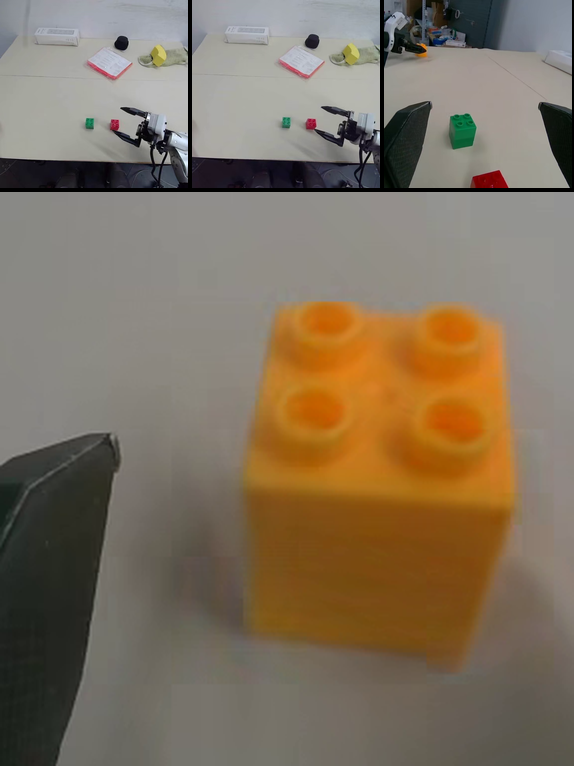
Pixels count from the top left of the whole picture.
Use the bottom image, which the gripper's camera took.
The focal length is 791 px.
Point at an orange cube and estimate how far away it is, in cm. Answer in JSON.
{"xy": [383, 489], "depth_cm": 8.8}
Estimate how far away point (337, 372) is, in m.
0.101
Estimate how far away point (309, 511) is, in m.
0.091
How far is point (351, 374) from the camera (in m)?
0.101
